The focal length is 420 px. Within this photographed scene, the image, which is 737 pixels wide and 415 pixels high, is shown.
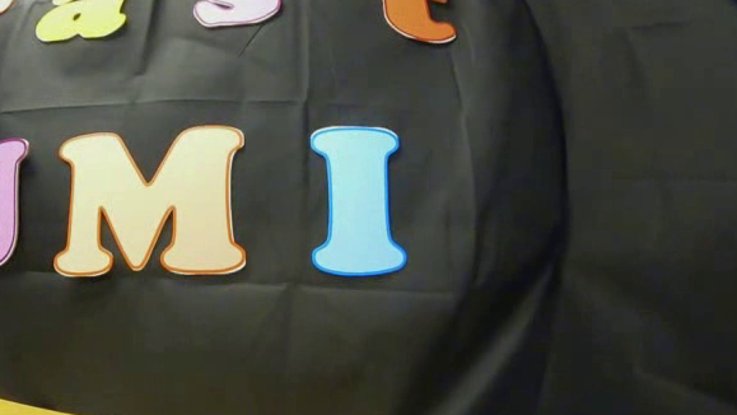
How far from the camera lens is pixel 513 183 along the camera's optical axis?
2.525ft

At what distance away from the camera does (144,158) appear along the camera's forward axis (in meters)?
0.650

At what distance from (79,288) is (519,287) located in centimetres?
82.3

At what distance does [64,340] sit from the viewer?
21.64 inches

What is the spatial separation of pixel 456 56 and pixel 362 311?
627 mm

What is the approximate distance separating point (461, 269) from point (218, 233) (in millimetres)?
428

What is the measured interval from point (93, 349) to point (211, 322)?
0.790 ft

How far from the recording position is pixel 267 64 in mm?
735

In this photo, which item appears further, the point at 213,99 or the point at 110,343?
the point at 213,99

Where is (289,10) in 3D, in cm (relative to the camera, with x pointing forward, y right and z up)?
(77.8, -12.7, 48.9)

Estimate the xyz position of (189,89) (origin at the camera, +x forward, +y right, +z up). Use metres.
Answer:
(0.694, -0.316, 0.269)

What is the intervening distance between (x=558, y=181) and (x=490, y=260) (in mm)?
264

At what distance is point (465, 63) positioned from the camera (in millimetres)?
819

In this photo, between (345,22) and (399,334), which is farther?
(345,22)

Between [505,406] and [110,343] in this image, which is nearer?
[110,343]

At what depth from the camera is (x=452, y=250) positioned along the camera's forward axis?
0.711 meters

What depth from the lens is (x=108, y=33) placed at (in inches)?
26.58

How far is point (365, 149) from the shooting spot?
2.370 ft

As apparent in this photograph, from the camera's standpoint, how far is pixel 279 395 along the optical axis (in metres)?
0.615

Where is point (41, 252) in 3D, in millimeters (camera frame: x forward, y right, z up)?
(570, -595, -66)

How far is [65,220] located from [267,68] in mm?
506
